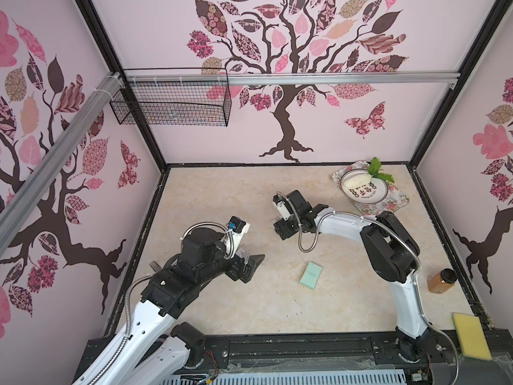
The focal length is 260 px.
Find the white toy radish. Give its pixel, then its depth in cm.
(374, 166), 116.5 cm
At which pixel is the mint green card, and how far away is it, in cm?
(313, 271), 88.5 cm
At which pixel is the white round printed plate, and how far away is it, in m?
(377, 188), 1.131 m
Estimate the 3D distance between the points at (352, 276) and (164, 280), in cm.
62.0
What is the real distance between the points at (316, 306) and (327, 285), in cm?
7.6
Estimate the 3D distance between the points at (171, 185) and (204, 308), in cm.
56.0
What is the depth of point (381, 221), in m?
0.601
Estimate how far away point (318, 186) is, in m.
1.150
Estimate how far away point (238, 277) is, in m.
0.631
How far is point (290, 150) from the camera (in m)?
1.230
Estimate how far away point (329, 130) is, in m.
1.161
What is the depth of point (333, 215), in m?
0.684
